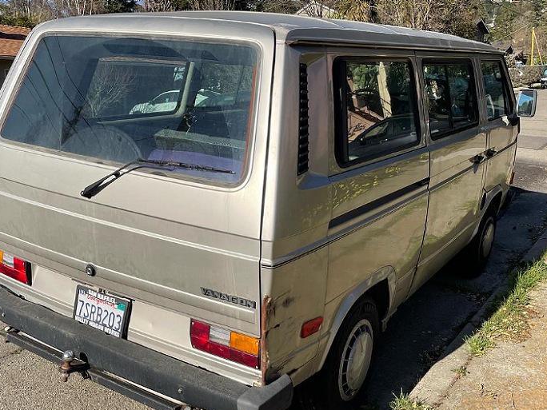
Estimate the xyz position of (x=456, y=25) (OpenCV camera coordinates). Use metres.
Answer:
(7.02, -6.92, 23.83)

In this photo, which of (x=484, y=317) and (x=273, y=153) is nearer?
(x=273, y=153)

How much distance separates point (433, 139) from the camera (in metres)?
3.90

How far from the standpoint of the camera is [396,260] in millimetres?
3586

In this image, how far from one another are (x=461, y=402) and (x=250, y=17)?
247cm

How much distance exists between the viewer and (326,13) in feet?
92.7

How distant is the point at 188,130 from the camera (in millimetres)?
2821

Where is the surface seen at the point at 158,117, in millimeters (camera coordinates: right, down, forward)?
(-561, -430, 2976)

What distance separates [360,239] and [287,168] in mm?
757

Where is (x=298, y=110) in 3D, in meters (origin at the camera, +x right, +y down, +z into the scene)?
(0.11, -0.40, 2.60)

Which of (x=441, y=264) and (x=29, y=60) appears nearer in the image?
(x=29, y=60)

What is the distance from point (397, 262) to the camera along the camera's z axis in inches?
142

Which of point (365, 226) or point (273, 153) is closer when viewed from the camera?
point (273, 153)

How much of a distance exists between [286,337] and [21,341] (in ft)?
5.31

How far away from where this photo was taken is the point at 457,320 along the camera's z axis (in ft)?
16.3

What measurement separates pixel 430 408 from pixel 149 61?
246cm

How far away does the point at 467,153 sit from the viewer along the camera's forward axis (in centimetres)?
455

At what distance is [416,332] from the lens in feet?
15.5

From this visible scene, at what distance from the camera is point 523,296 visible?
516 centimetres

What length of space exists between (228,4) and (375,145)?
31.8 metres

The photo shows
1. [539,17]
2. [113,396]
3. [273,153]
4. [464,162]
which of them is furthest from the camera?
[539,17]

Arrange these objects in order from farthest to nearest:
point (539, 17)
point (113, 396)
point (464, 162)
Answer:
1. point (539, 17)
2. point (464, 162)
3. point (113, 396)

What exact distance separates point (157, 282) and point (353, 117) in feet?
4.02
